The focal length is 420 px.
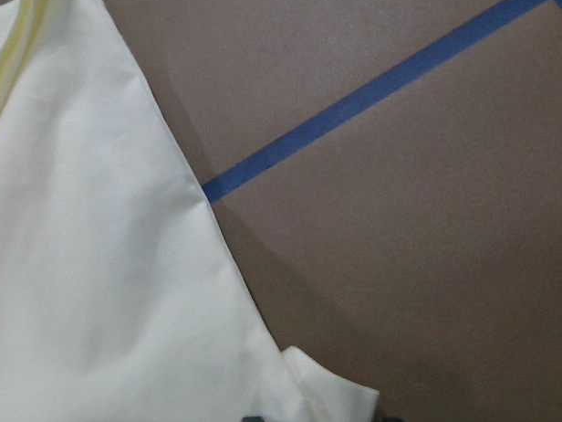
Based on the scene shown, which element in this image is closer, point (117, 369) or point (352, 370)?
point (352, 370)

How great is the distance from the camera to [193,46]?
0.211 meters

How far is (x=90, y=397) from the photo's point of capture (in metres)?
0.191

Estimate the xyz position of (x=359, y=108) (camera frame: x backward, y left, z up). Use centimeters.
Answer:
(-18.4, -3.4, 4.5)

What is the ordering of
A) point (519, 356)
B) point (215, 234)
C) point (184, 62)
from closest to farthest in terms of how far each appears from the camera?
point (519, 356), point (215, 234), point (184, 62)

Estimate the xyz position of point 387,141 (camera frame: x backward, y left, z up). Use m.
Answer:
(-0.178, -0.045, 0.030)

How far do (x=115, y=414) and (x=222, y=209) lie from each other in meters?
0.102

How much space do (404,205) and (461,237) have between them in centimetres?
2.5

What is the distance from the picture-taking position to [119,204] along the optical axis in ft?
0.638

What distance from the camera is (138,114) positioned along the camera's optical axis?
20.6cm

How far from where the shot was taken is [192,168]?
20.0cm

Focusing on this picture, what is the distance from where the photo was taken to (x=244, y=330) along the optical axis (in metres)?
0.178

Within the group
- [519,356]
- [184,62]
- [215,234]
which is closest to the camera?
[519,356]

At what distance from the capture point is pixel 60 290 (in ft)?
0.654

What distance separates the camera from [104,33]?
0.220 metres

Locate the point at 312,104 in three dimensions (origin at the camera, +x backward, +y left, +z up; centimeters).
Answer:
(-18.9, -1.4, 4.8)

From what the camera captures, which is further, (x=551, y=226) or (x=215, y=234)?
(x=215, y=234)

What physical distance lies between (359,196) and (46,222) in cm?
14.9

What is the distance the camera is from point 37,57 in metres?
0.220

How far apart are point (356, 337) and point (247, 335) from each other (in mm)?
45

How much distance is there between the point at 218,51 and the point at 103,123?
66 mm

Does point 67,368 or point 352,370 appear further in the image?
point 67,368

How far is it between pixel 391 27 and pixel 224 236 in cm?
11.8
